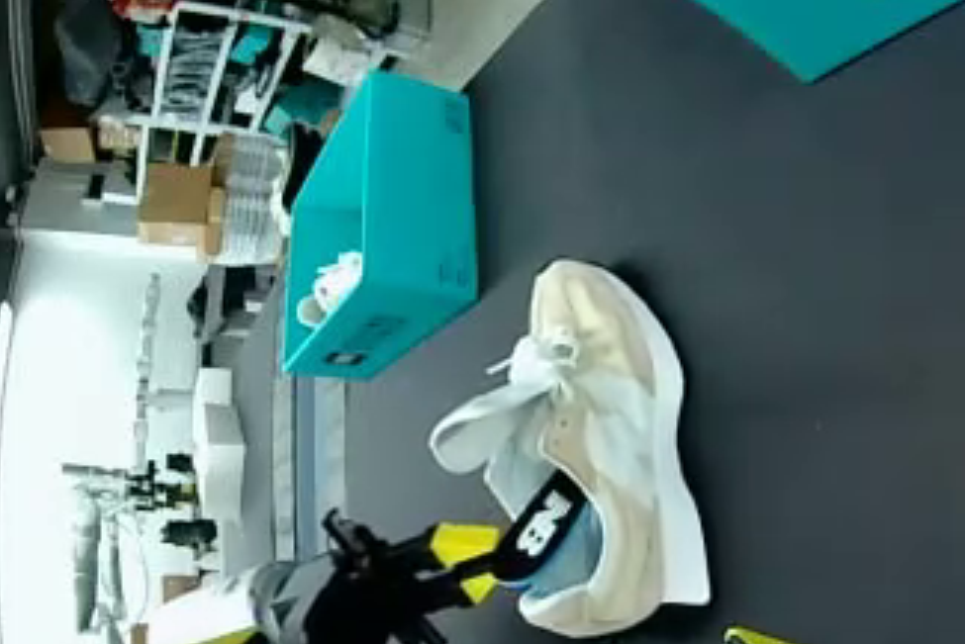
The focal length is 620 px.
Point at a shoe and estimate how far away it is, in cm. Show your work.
Position in the image: (586, 408)
Endpoints: (442, 467), (675, 436)
Size in pixels = √((675 − 442)² + (467 − 436)²) = 235 px
Real size ≈ 16.2 cm
Depth = focal length × real size / size in pixels = 620 × 16.2 / 235 = 42.7 cm
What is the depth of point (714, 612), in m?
0.39
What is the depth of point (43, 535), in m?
3.73
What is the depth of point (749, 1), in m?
0.27
